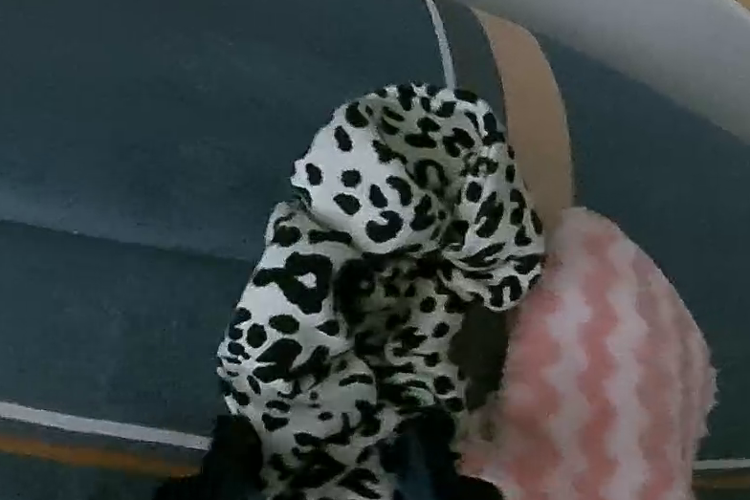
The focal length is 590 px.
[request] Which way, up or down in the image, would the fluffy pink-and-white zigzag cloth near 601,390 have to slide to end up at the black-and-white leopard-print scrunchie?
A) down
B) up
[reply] B)
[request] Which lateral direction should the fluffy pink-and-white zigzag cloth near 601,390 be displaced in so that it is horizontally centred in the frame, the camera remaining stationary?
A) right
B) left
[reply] B)
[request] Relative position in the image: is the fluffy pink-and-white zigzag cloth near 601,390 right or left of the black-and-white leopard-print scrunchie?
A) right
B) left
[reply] A)
